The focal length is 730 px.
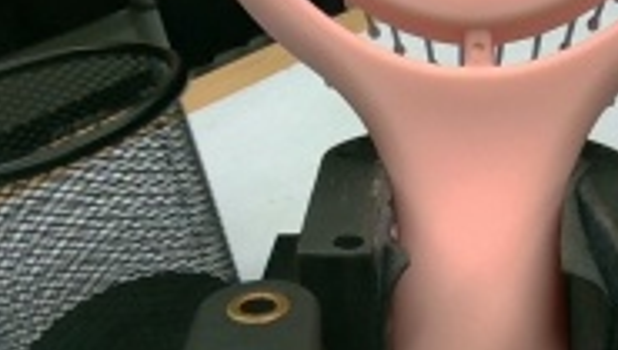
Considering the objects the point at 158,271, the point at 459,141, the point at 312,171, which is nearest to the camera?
the point at 459,141

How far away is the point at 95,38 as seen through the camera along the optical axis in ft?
6.037

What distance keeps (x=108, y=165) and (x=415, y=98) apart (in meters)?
0.126

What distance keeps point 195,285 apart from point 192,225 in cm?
1.9

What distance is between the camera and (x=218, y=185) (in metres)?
0.367

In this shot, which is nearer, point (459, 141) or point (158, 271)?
point (459, 141)

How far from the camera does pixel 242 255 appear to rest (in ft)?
1.008

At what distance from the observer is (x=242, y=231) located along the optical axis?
32.5 cm

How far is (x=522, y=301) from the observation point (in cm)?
7.8

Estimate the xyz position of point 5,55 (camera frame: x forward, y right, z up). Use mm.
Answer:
(1718, -651, 258)

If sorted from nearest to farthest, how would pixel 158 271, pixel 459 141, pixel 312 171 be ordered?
pixel 459 141, pixel 158 271, pixel 312 171

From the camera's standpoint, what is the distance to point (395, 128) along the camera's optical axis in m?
0.082

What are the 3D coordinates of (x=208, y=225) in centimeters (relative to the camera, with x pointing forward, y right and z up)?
(22.8, -3.0, -1.6)

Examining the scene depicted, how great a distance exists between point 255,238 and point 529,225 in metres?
0.244

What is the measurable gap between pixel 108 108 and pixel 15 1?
162.0cm

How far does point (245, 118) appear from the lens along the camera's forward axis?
43.2 centimetres

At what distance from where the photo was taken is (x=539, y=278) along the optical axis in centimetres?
7.9

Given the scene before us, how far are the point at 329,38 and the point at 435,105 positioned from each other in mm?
14

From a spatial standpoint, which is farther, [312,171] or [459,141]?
[312,171]

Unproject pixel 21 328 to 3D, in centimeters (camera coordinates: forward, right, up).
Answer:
(21.4, -7.9, -4.3)

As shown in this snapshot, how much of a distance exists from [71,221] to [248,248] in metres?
0.125

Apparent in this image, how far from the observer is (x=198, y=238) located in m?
0.223
